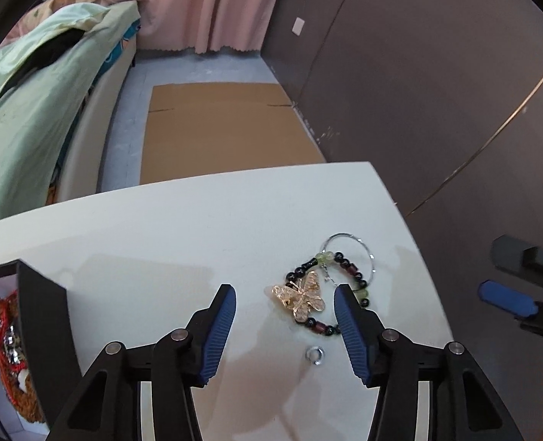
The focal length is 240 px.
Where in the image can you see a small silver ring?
(314, 355)

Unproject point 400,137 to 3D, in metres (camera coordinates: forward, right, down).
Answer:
(0.553, 0.353, -0.234)

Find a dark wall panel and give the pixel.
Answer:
(434, 96)

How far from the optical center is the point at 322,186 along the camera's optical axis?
0.215m

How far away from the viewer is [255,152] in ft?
2.738

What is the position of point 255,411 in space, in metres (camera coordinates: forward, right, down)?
(0.113, -0.012, 0.120)

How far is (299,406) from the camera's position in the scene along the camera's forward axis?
119mm

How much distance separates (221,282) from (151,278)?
0.049 m

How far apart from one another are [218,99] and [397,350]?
44.16 inches

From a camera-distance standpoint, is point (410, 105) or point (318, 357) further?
point (410, 105)

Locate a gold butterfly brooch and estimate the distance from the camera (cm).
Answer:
(301, 297), 15.3 cm

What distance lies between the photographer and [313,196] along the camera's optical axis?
20.6cm

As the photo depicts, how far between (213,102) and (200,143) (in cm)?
28.7

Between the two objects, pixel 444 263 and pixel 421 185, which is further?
pixel 421 185

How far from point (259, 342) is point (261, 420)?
0.056 metres

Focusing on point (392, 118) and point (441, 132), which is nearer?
point (441, 132)

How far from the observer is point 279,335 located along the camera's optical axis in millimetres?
143

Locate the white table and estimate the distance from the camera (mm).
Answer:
[166,237], 158 mm

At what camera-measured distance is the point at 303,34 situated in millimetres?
848

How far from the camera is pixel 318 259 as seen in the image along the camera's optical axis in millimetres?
167

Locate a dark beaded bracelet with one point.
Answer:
[347,272]

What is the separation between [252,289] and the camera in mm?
155

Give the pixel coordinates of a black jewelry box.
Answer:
(41,328)
